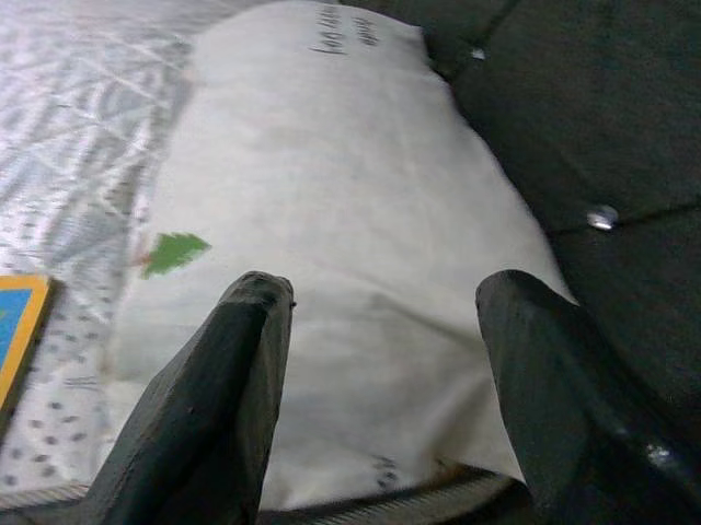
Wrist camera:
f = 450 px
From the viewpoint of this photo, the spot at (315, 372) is 27.8 cm away.
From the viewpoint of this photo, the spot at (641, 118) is 29.9 cm away.
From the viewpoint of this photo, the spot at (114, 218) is 48.5 cm away.
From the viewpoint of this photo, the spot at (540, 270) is 30.1 cm away.
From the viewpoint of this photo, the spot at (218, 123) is 38.5 cm away.
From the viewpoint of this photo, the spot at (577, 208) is 35.8 cm away.
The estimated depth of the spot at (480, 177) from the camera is 35.3 cm.
